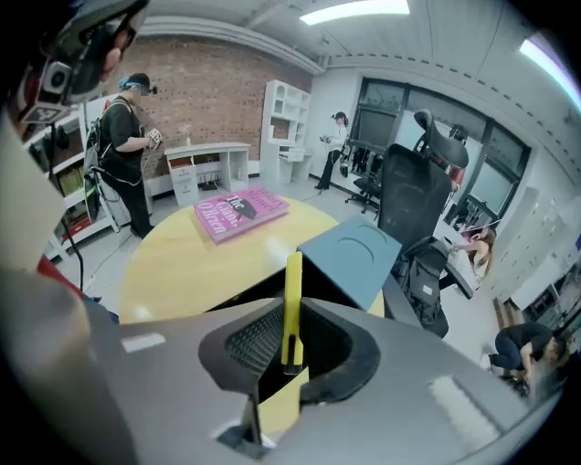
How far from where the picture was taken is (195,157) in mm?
1781

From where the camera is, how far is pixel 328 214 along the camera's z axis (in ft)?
6.52

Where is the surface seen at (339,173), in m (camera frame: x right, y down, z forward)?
(1.108, -1.350, 2.866)

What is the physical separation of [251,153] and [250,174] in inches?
18.10

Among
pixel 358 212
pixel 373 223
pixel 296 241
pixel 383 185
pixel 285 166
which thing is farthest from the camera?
pixel 285 166

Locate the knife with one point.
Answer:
(292,295)

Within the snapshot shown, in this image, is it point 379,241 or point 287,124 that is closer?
point 379,241

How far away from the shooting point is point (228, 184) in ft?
6.92

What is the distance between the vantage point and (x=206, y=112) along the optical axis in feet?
5.00

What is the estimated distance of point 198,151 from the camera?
4.614 ft

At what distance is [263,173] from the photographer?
2.74 meters

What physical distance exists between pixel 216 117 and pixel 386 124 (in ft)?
10.12

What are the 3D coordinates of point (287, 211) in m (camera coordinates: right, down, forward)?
(-0.010, -0.068, 0.438)

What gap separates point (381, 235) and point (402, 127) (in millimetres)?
3073

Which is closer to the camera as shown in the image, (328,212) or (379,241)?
(379,241)

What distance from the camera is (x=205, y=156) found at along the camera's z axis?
1.89 m

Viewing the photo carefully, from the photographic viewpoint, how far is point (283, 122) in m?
2.45

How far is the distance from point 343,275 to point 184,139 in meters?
2.59
